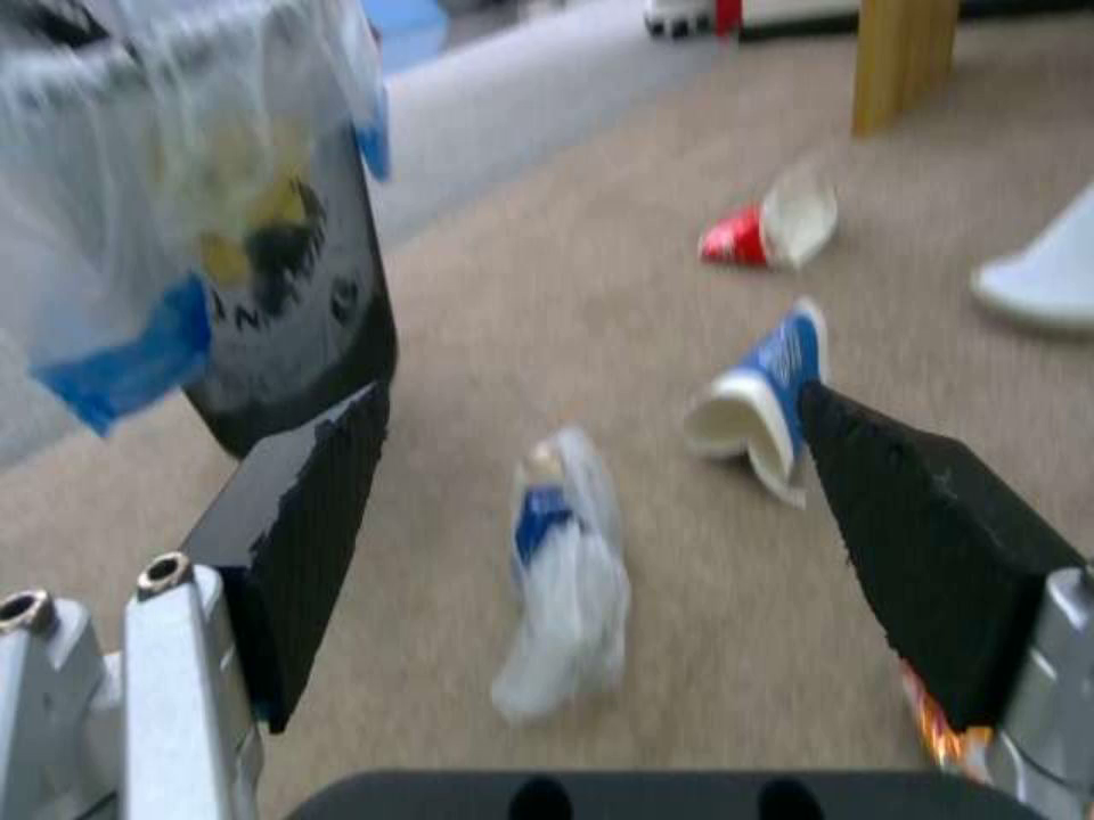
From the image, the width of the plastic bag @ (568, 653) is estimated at 0.069 m.
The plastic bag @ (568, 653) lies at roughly 0.290 m from the camera.
